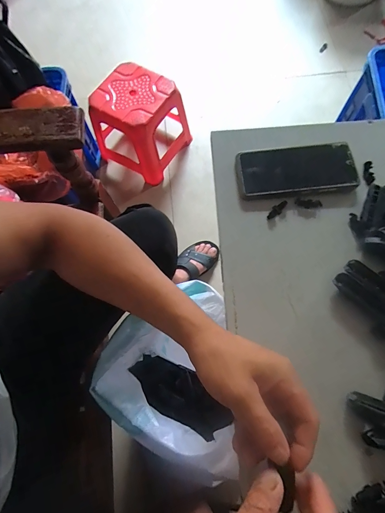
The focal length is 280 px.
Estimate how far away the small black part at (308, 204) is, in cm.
38.8
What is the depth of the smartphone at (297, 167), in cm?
39.7
